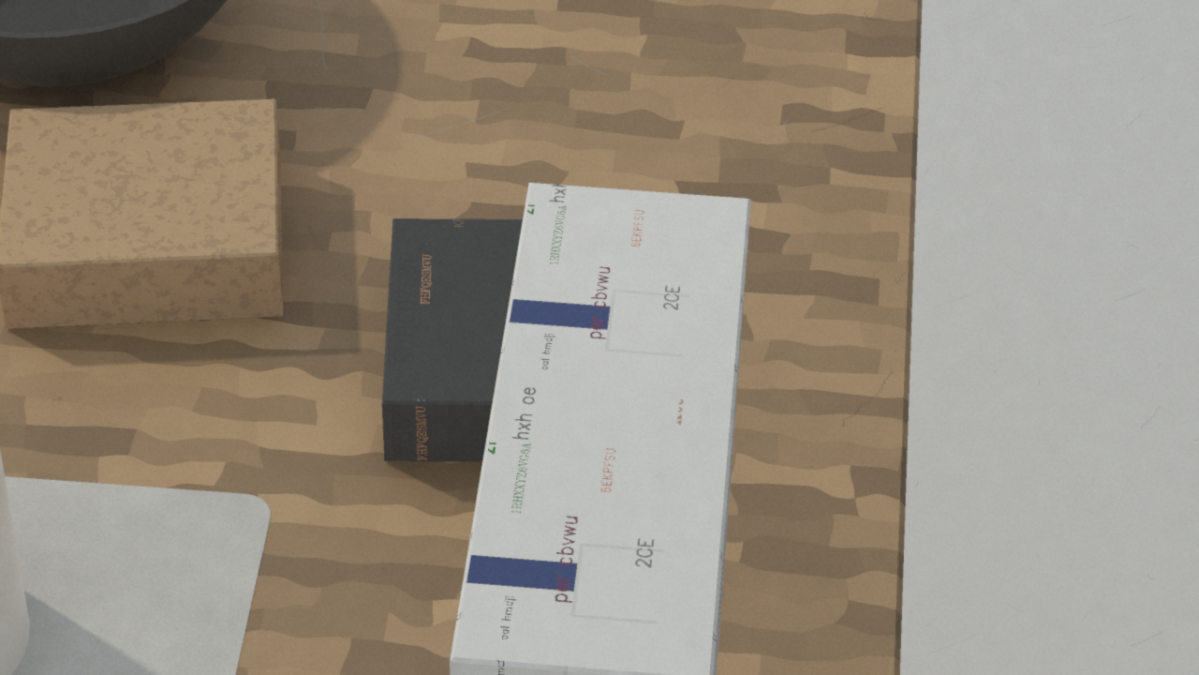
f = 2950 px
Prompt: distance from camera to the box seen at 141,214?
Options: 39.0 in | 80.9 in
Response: 39.0 in

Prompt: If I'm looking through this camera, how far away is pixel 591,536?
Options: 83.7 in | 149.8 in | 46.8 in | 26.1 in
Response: 26.1 in

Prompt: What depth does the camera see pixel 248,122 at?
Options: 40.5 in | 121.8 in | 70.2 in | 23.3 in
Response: 40.5 in

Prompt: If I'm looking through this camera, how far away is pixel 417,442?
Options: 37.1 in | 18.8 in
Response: 37.1 in

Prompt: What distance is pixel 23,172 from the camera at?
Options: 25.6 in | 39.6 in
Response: 39.6 in

